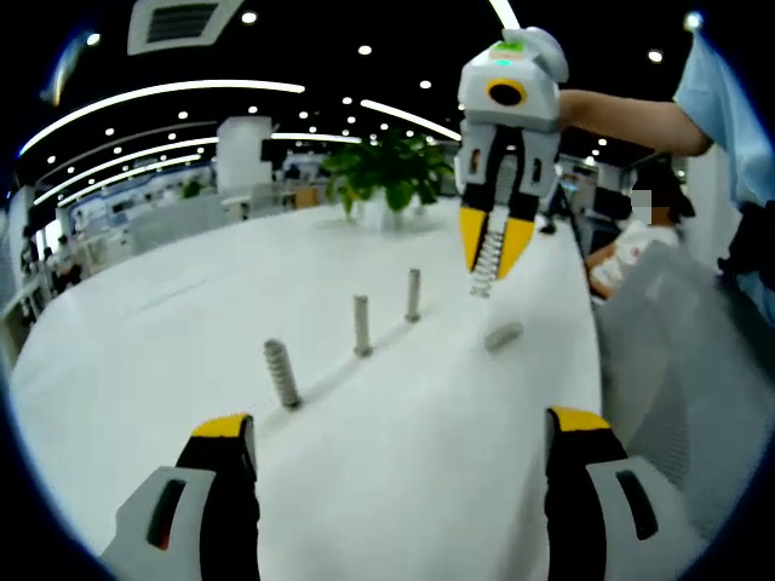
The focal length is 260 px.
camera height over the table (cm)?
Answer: 15.2 cm.
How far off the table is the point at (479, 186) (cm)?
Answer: 15.0 cm.
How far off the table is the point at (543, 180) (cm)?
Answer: 16.3 cm.
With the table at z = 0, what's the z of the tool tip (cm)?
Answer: 4.8 cm.
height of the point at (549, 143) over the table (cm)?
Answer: 19.5 cm.
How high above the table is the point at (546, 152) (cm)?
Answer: 18.6 cm.
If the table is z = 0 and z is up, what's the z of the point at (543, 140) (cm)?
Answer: 19.7 cm.
